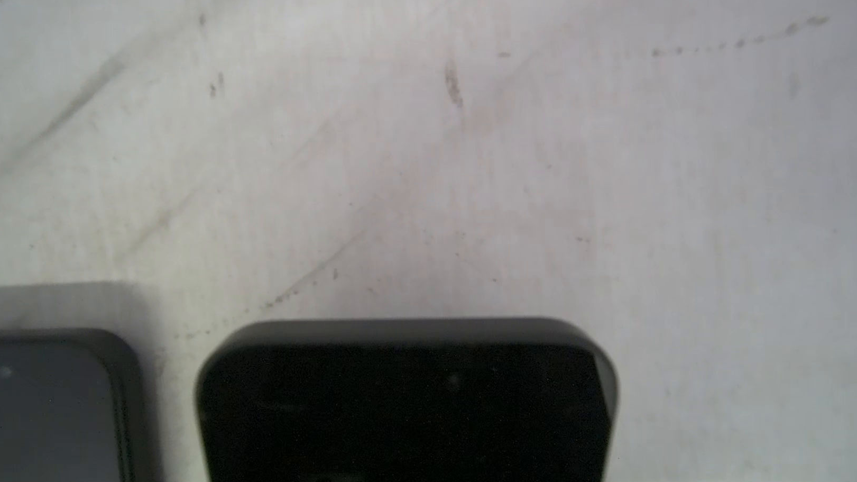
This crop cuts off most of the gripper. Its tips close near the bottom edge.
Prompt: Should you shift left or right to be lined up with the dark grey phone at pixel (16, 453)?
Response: left

